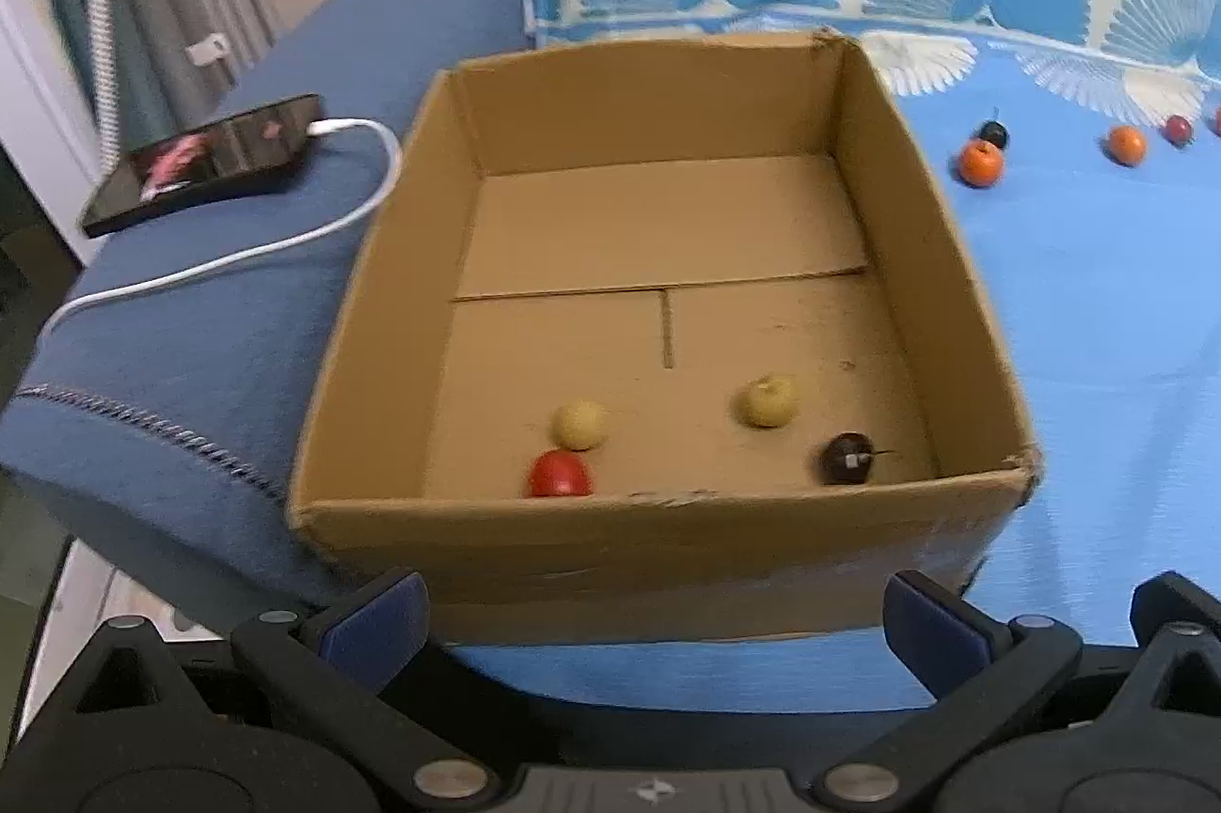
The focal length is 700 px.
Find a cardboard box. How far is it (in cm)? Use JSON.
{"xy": [629, 226], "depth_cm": 46.4}
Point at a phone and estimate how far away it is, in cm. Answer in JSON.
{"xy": [232, 158], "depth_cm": 31.4}
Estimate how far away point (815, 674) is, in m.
0.317
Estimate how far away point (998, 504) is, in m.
0.235
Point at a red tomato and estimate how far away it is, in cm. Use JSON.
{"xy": [556, 473], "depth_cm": 32.7}
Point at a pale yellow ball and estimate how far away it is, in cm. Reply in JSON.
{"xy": [577, 421], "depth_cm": 35.4}
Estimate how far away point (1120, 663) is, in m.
0.080
